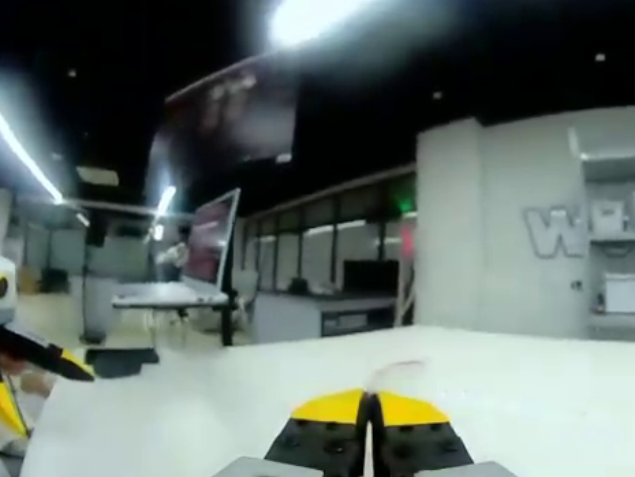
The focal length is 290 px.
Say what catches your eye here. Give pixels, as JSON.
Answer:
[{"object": "bag", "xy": [392, 371]}]

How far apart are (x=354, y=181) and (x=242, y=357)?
3.827 meters

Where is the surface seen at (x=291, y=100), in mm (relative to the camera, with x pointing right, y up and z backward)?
(-67, 312, -603)

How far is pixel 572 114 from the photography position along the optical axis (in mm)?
1801

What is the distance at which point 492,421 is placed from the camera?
27.5 centimetres

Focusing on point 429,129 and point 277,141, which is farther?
point 429,129

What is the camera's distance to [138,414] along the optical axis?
26.9 cm

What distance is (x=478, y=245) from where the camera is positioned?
233.9cm

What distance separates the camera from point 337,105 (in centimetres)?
304.3

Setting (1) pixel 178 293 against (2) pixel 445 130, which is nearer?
(1) pixel 178 293

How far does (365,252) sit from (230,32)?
10.467 ft

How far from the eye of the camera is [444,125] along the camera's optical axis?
2757mm

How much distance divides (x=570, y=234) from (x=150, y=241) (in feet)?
18.292

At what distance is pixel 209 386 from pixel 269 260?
4.890 m

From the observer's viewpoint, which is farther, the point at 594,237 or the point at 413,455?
the point at 594,237

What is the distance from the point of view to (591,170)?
138.3 centimetres

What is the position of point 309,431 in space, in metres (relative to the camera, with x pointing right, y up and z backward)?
(-0.004, -0.056, -0.071)

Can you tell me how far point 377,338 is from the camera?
879 millimetres
